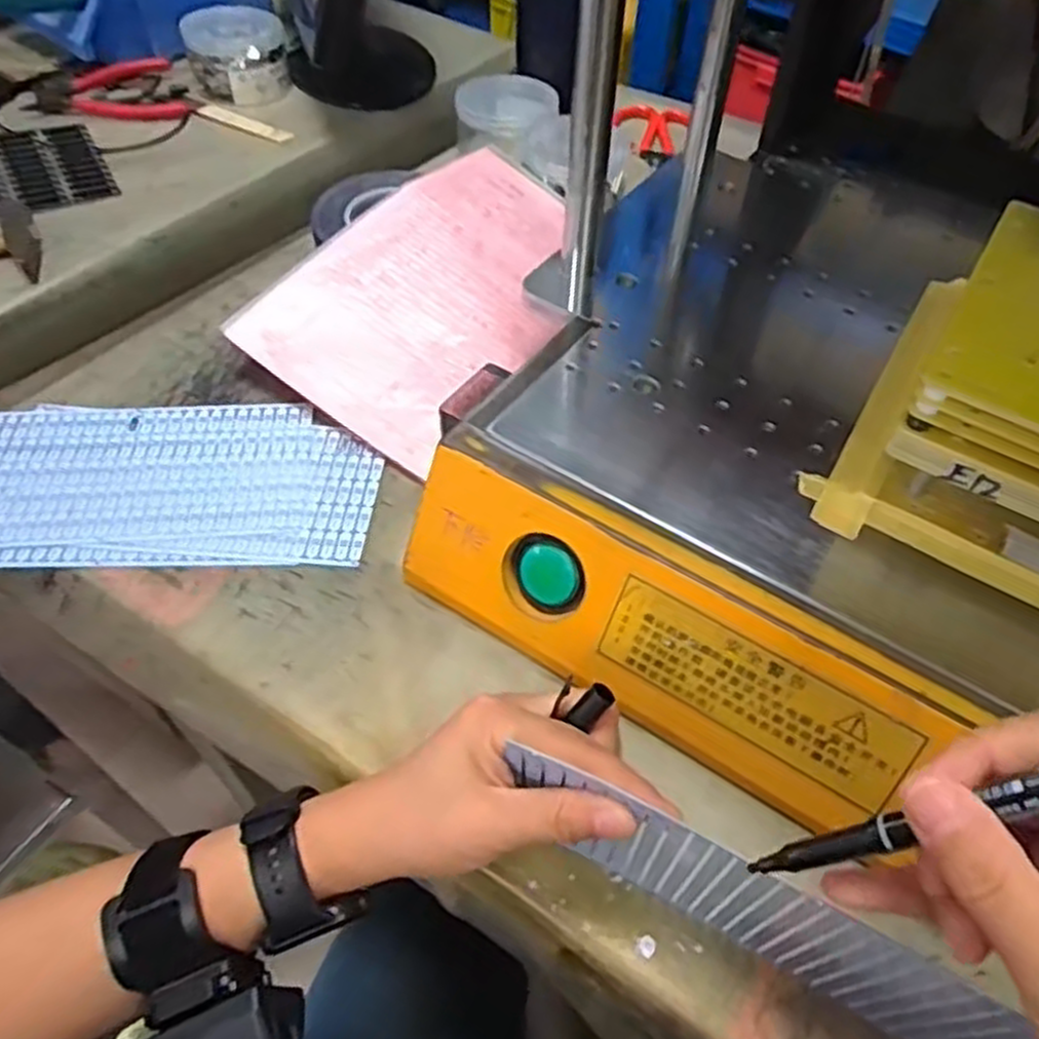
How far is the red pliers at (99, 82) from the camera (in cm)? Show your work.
Edge pixels: (34, 106), (197, 107)
True size across the line of sight: about 16.2 cm
Size in the image = sqrt((197 - 34)^2 + (107 - 106)^2) = 163 px
Focal length: about 780 px
Depth = focal length * true size / size in the image = 780 * 16.2 / 163 = 77.5 cm
